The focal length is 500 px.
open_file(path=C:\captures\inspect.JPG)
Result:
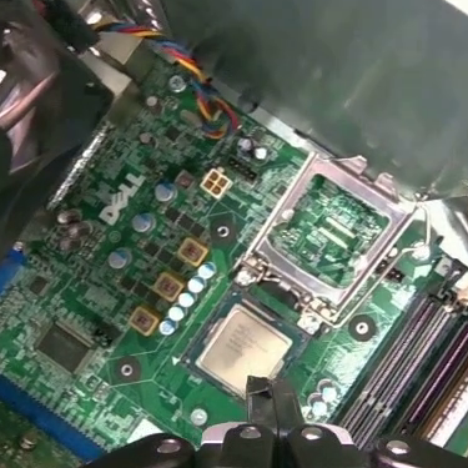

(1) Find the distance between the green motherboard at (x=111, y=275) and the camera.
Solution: 22.2 cm
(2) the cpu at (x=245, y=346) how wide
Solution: 3.3 cm
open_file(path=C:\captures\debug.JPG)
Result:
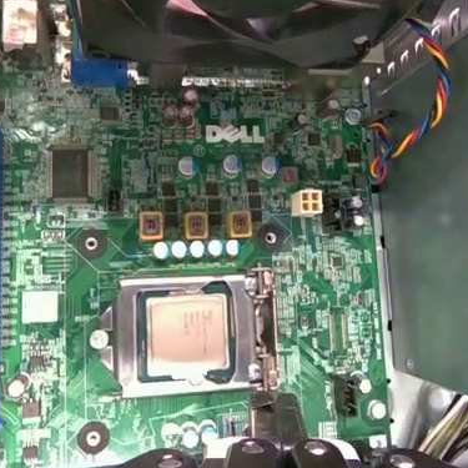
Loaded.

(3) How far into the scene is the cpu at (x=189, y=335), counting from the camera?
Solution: 19.8 cm
